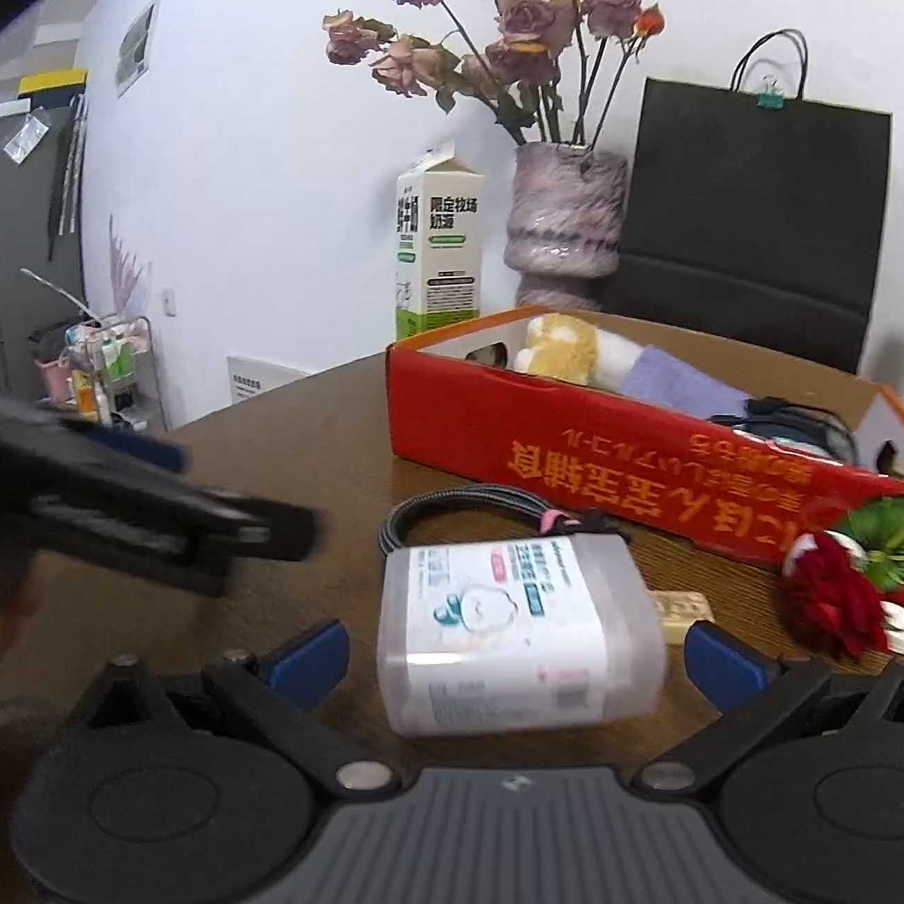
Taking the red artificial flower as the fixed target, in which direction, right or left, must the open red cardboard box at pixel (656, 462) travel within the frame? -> right
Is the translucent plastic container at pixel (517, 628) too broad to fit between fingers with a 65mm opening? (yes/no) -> yes
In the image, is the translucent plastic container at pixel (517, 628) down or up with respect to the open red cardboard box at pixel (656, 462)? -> down
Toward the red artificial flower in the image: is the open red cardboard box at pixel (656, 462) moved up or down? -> down
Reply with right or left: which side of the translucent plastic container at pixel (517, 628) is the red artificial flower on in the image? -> right
